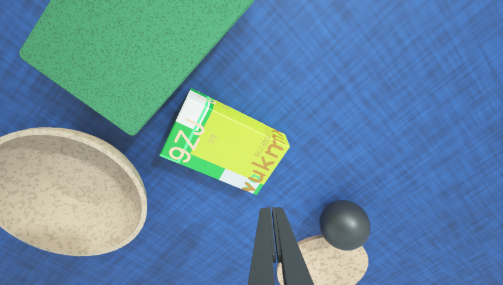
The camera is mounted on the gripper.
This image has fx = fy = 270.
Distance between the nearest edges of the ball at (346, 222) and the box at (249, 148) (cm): 6
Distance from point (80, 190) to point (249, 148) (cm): 13
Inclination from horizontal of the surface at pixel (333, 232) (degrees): 51
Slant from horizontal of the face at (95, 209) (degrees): 44
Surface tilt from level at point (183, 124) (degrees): 0
